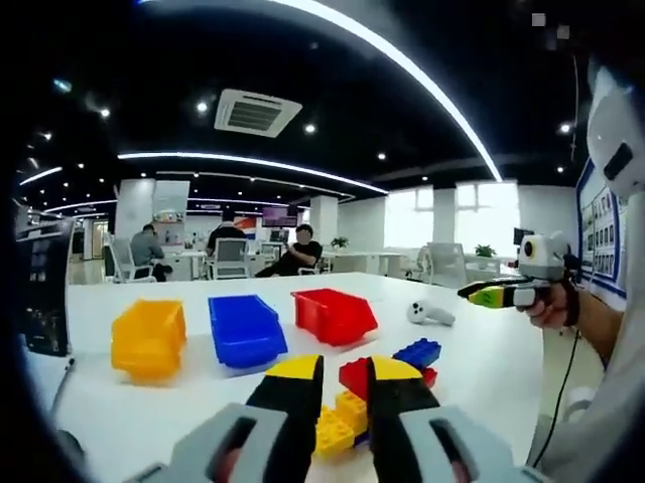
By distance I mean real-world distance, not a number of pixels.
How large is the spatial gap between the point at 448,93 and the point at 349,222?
16.737 ft

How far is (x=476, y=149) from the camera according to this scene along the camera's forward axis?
9.158 ft

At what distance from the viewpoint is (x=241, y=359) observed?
0.274 meters

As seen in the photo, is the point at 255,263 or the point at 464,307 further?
the point at 255,263

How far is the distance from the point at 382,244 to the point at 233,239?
4.256 m

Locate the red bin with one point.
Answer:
[334, 313]

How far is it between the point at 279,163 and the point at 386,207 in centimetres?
324.9

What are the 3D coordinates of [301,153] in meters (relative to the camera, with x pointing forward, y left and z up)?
(3.657, 0.688, 2.026)

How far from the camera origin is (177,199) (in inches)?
116.93

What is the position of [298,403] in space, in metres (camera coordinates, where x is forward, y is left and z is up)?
(0.067, 0.015, -0.055)

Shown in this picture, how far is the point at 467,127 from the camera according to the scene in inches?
79.12

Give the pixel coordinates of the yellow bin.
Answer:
[148,338]

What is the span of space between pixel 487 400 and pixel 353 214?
6.499 meters

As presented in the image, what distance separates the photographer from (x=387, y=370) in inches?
3.30

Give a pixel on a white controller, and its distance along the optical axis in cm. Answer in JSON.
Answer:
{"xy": [429, 313], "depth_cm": 50.6}

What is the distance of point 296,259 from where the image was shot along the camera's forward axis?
2.564 metres

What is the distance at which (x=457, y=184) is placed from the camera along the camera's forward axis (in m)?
4.446

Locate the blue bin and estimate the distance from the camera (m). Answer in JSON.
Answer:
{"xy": [246, 328], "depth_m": 0.410}

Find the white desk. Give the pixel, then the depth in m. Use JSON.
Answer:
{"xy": [484, 371], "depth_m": 0.258}

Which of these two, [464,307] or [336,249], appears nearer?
[464,307]

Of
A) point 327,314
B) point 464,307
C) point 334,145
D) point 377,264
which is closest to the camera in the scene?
point 327,314

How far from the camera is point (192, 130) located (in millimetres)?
2171
